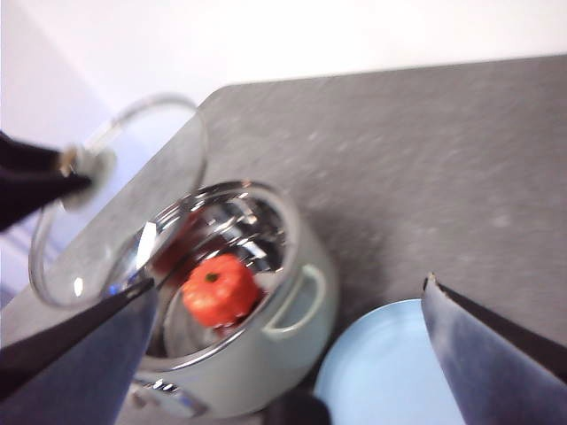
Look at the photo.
- the blue plate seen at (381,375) sideways correction (cm; positive means right): +9.0
- TCP approach distance the blue plate (cm): 19.5
- the blue plate vertical misalignment, end effector frame (cm; use signs: + is up): -22.2
